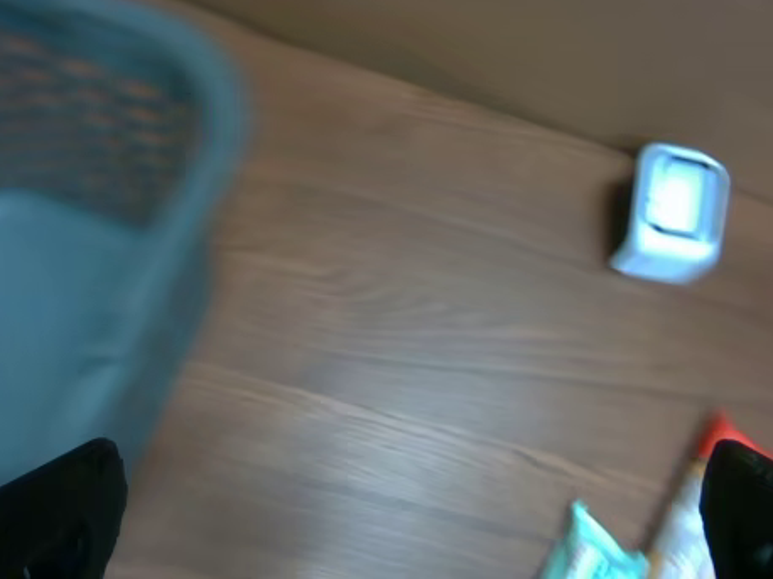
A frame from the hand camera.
The approach depth from the fingertips to the basket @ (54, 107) is about 12 inches.
To point right at the basket, the image-frame shift for the gripper is up.
To grasp the basket, the jaws have to slide left.
